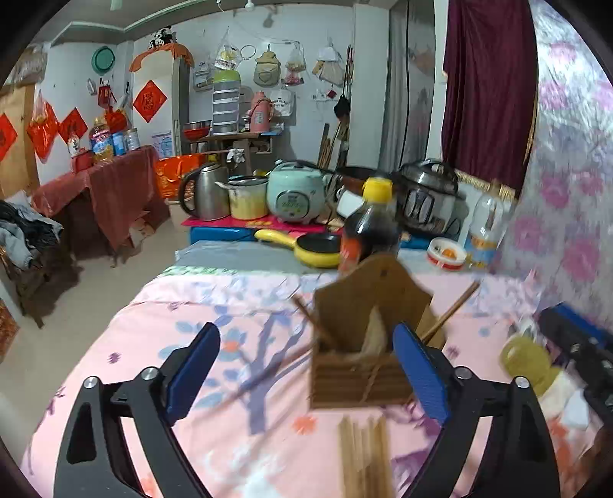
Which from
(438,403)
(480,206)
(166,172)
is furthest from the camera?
(166,172)

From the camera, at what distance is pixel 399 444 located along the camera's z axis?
0.21 m

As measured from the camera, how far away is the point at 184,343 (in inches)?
13.59

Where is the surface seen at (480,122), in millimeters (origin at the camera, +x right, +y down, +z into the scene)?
(661, -532, 599)

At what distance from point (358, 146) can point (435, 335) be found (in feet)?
6.84

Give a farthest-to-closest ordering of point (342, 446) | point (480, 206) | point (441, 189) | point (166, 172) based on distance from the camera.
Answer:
point (166, 172), point (441, 189), point (480, 206), point (342, 446)

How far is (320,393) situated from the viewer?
0.819 ft

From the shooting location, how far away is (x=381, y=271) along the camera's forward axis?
0.24 metres

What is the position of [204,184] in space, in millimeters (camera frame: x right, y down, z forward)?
(-401, -296, 815)

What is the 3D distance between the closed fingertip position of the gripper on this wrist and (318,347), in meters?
0.10

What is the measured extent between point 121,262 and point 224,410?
1.75 meters

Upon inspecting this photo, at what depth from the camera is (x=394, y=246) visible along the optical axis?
0.864 ft

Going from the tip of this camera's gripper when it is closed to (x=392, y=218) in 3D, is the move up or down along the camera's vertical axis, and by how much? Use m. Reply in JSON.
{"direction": "up", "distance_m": 0.086}

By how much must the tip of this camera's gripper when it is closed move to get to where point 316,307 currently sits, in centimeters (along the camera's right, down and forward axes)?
(1.0, 1.7, 12.7)

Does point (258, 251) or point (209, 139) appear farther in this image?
point (209, 139)

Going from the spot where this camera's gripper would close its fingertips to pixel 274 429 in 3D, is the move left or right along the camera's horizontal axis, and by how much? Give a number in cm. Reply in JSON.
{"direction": "left", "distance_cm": 4.1}

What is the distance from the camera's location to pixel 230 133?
5.608 feet

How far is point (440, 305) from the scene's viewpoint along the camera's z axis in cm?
45.7

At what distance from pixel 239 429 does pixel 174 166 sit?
6.265 ft

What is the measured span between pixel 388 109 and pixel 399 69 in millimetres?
444

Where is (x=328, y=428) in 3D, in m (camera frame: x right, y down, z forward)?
(0.026, 0.211, 0.243)

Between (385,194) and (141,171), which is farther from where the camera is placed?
(141,171)

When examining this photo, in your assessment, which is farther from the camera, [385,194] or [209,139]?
[209,139]

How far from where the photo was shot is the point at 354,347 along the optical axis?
0.28 metres

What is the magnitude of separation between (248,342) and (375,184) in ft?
1.01

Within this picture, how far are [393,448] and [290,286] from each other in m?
0.38

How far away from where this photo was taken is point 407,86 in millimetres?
1552
